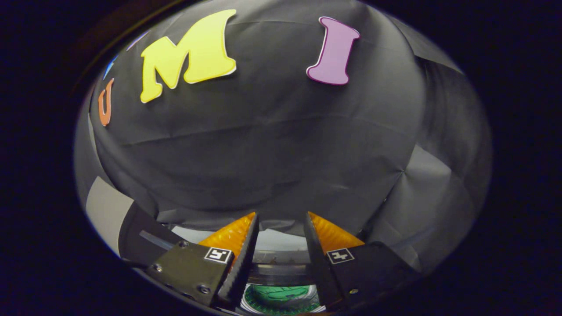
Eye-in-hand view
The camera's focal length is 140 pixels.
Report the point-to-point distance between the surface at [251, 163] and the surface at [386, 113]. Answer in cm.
52.2
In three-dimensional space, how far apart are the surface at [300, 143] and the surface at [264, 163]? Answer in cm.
16.0
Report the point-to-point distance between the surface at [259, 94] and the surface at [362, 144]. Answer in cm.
39.0
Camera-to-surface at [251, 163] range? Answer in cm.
52.9
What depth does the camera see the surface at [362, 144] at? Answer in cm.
45.0
